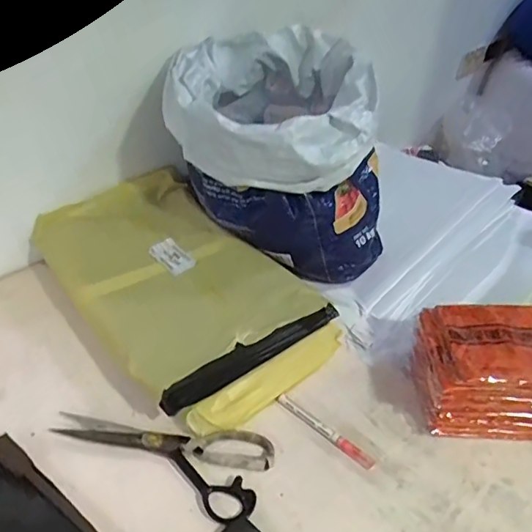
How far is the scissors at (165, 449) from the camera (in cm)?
56.1
